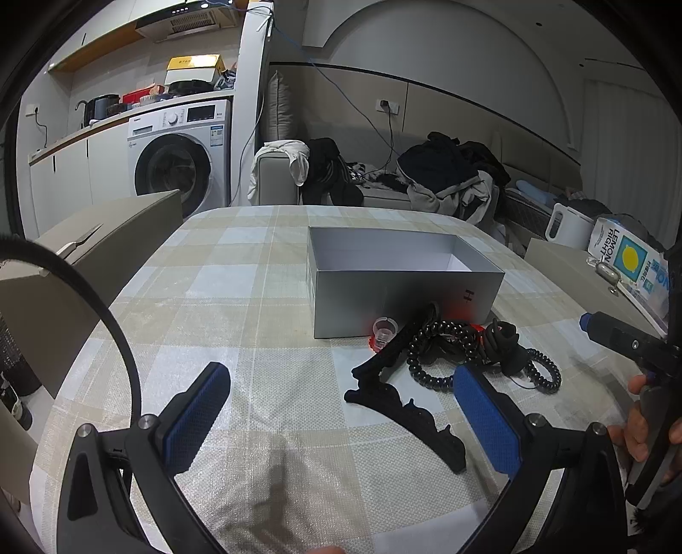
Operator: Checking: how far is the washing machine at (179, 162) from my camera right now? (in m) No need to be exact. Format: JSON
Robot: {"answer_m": 1.06}
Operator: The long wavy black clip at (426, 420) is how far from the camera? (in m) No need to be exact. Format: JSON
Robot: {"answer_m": 0.15}
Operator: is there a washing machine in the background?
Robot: yes, under the counter
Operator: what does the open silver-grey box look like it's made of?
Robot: it looks like it's made of stiff cardboard.
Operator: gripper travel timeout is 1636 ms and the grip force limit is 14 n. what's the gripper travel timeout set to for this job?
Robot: the gripper travel timeout is 1636 ms.
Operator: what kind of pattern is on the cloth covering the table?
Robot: beige and white checks
